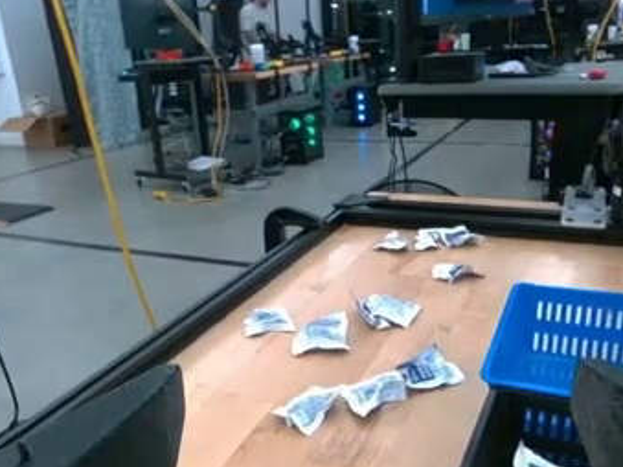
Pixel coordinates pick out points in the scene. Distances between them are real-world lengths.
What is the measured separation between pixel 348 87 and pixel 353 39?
354 mm

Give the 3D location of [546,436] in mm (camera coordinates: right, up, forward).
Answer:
(135, -117, 332)

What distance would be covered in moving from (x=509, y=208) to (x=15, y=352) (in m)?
1.758

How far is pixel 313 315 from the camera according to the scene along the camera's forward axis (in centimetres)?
57.0

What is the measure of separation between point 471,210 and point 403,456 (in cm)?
50.3

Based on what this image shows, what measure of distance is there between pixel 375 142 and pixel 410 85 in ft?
10.701

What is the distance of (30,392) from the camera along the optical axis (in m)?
1.725

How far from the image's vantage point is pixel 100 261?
269.3 cm

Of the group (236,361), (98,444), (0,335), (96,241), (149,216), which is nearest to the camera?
(98,444)

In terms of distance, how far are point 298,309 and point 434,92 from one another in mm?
785

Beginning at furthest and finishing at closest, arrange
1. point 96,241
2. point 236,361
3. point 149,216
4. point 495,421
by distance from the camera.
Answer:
point 149,216 > point 96,241 > point 236,361 > point 495,421

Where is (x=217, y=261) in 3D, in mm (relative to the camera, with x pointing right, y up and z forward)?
(-402, -126, 2560)

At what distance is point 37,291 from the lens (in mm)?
2418

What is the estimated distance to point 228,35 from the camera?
390.4 cm

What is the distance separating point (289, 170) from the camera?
4.059 meters

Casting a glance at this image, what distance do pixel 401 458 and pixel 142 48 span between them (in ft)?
13.651

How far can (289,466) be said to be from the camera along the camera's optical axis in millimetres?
367

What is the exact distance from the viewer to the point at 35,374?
1.813 metres

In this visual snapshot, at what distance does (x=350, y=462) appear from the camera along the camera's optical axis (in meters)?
0.365

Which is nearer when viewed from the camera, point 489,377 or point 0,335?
point 489,377

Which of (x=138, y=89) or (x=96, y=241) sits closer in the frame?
(x=96, y=241)

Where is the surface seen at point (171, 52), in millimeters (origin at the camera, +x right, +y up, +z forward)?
(-941, 1212, 4113)

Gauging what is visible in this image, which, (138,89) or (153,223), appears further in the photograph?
(138,89)
